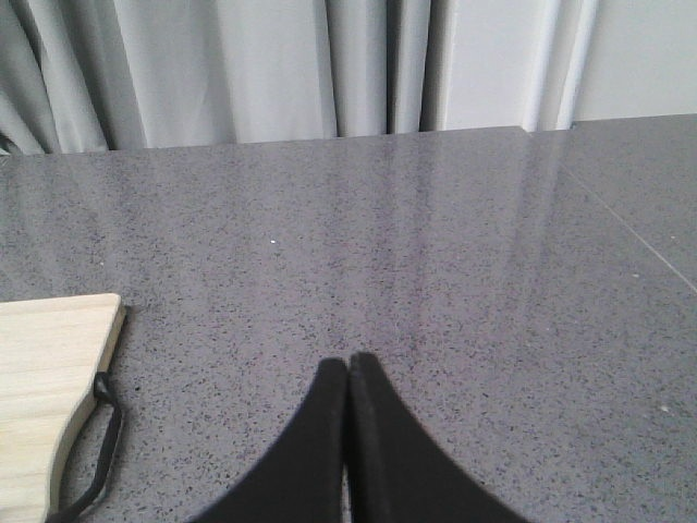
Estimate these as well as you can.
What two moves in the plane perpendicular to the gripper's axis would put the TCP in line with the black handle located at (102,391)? Shift 6.2in to the left and 5.3in down.
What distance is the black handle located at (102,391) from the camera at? 13.6in, roughly.
